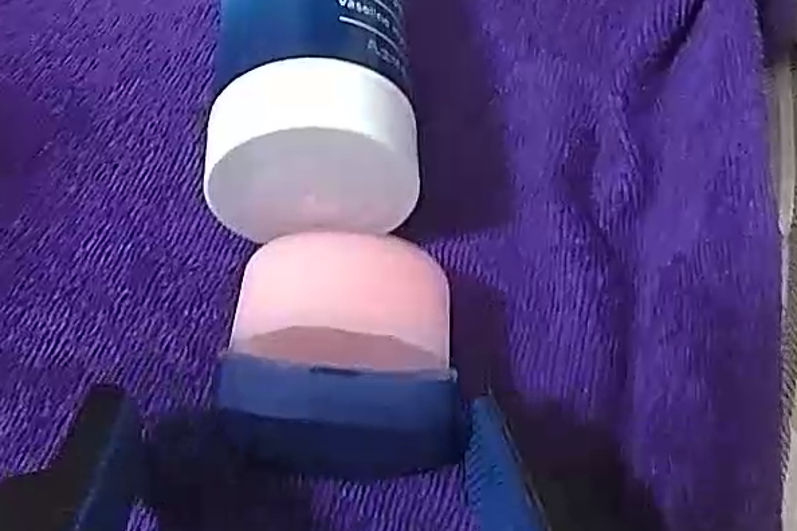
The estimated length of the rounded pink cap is 3.3 cm.
